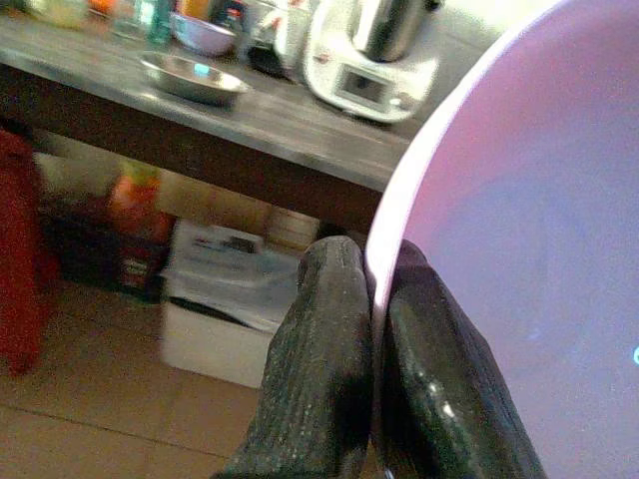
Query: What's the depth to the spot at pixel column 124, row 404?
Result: Roughly 92.8cm.
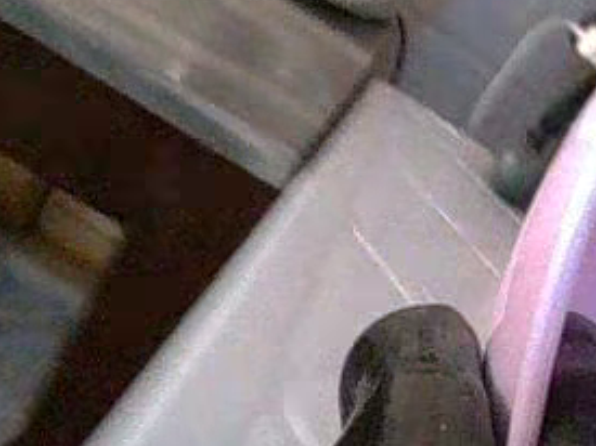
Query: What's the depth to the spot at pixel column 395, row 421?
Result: Roughly 6.7cm.
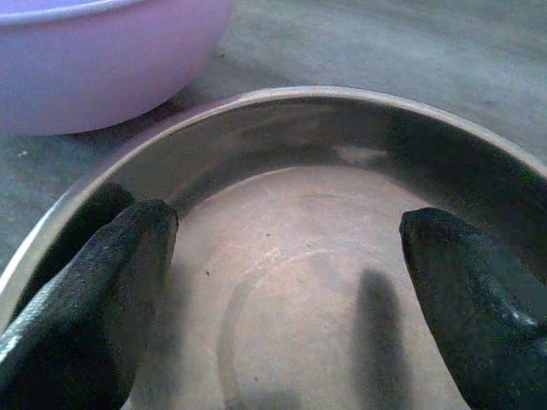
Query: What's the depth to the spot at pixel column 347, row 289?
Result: Roughly 10.9cm.
